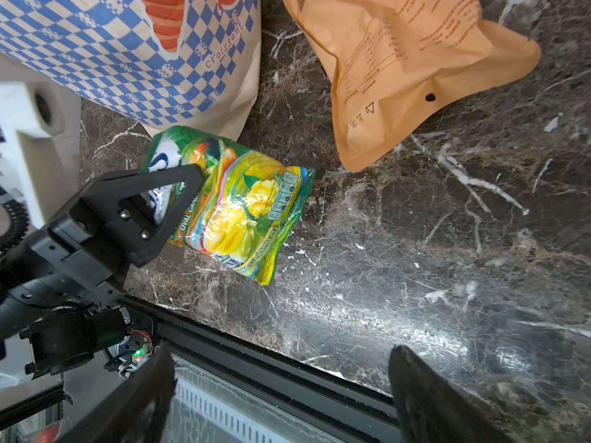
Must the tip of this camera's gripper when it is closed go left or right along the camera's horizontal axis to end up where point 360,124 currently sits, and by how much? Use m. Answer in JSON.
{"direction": "right", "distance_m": 0.065}

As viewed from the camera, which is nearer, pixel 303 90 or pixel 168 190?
pixel 168 190

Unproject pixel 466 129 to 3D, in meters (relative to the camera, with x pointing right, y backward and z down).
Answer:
(0.155, -0.234, -0.079)

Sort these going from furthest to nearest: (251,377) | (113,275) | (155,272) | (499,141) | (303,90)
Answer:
(155,272), (251,377), (303,90), (499,141), (113,275)

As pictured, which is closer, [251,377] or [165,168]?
[165,168]

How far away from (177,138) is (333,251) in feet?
0.64

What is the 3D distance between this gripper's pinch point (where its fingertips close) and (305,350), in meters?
0.24

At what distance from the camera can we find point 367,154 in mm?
227

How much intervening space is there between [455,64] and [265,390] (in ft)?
1.28

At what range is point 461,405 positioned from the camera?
0.07 m

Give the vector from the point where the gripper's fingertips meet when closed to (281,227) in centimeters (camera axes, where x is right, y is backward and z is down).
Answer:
(-0.7, -12.5, -4.4)

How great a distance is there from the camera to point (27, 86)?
0.460ft

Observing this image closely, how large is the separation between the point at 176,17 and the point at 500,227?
31.9 centimetres

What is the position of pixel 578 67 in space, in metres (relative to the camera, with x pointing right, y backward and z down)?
(0.219, -0.202, -0.112)

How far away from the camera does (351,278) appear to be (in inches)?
11.13

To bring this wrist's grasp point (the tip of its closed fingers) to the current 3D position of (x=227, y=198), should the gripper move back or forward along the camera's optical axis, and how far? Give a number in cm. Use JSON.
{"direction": "forward", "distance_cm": 10.3}

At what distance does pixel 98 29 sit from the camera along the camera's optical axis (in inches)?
7.17

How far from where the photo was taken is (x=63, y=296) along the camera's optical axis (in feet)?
0.62

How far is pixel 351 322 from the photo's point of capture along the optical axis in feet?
0.93

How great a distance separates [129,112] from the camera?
29.3 cm

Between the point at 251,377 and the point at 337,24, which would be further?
the point at 251,377

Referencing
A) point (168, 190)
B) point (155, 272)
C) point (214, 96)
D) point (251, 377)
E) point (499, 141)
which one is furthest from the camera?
point (155, 272)

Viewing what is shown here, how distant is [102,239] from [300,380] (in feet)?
0.88

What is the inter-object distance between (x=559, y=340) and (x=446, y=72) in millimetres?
217

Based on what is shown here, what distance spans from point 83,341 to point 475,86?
600 millimetres

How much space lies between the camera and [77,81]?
0.25 meters

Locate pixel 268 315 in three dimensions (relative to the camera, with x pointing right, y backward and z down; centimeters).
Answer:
(-3.7, -33.4, 11.8)
